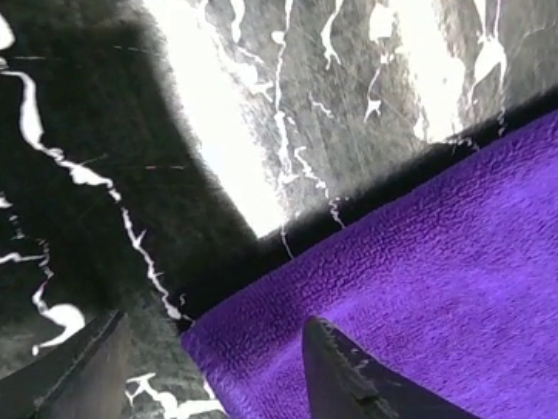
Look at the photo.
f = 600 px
how far away is pixel column 534, row 262 from pixel column 327, row 284
In meters, please. Return JSON. -> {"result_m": 0.068}
From the camera's viewpoint, is pixel column 34, row 142 closer in than pixel column 534, row 262? Return JSON. -> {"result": true}
How far is pixel column 359, row 262 located from pixel column 521, row 415 (meters)? Return JSON. -> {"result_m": 0.107}
